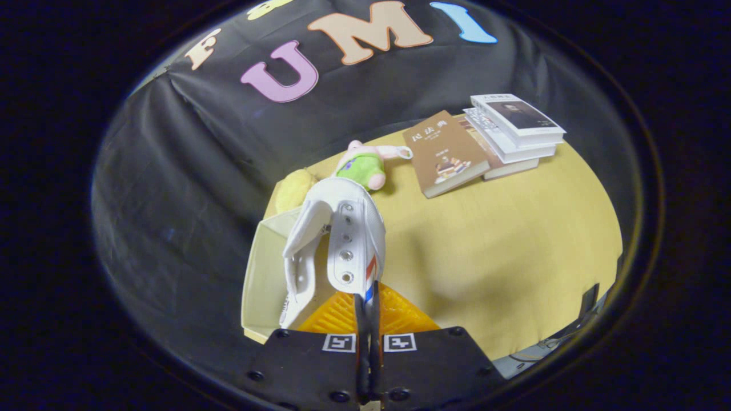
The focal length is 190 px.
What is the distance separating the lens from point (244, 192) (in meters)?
0.778

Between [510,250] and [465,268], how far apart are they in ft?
0.328

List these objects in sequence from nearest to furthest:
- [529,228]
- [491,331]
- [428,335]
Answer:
1. [428,335]
2. [491,331]
3. [529,228]

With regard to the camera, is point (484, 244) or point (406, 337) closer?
point (406, 337)

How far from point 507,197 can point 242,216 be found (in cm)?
100.7

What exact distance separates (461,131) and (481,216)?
0.800 feet

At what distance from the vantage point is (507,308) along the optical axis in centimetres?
21.9

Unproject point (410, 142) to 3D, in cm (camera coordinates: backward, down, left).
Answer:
(-49.5, -23.0, -11.7)

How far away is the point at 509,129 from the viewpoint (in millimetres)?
286

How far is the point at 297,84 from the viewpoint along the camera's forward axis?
1.694 feet

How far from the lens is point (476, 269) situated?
29.4 cm

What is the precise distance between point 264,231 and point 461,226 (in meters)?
0.426

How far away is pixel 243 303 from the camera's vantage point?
0.831 feet

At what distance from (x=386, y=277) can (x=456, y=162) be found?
0.314 metres

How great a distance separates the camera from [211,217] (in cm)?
60.1

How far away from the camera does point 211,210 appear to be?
1.982 feet

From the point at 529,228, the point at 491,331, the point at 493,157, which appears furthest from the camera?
the point at 493,157

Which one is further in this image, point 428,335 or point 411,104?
point 411,104

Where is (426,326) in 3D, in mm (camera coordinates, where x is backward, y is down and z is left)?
(-81, 72, -31)

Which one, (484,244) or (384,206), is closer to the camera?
(484,244)

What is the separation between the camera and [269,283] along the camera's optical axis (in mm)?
332

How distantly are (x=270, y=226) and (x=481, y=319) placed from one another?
1.591 feet

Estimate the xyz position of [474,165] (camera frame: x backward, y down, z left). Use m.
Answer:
(-0.326, -0.110, -0.212)
